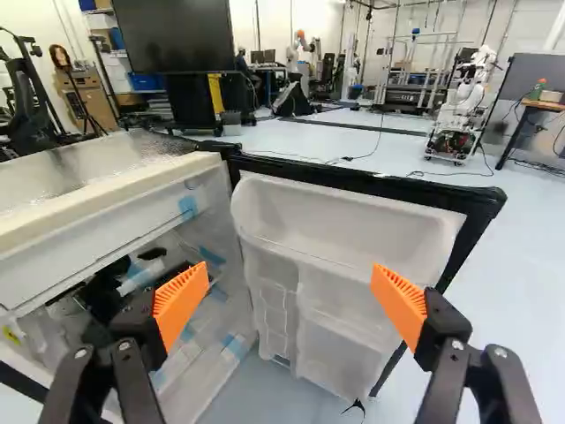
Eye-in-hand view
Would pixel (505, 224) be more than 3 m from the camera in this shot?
No.

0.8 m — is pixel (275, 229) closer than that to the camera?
Yes.

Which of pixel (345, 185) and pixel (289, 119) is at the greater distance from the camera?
pixel (289, 119)

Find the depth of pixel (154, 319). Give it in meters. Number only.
0.11

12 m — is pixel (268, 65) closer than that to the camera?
Yes.

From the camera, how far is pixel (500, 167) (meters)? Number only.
2.46

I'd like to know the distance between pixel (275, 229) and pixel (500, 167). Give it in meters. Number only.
3.28

